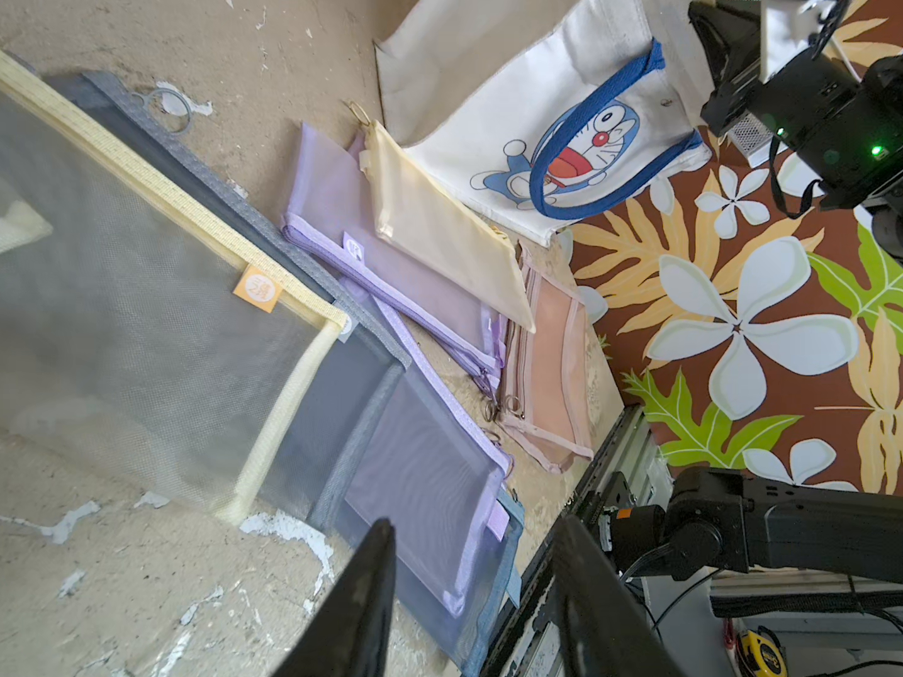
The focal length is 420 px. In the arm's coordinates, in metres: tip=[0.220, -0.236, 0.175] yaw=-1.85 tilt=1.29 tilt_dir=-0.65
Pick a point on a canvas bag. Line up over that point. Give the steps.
Canvas bag: pixel (527, 23)
Spot straight below the gripper: (178, 590)
Offset right in the picture ≈ 0.063 m
Offset up in the picture ≈ 0.370 m
Picture right, in the arm's axes = (cos(yaw), sin(yaw)) = (cos(-1.85), sin(-1.85)) = (-0.276, -0.961)
Picture up, in the arm's axes = (-sin(yaw), cos(yaw)) = (0.961, -0.276)
Move = offset right · picture right + offset up · picture up = 0.063 · (-0.276, -0.961) + 0.370 · (0.961, -0.276) = (0.338, -0.163) m
Target = tip + move = (0.220, -0.236) + (0.338, -0.163) = (0.558, -0.399) m
Distance to move = √(0.338² + (-0.163)²) = 0.375 m
Lined up to begin with (within 0.02 m)? 0.375 ≥ 0.02, so no
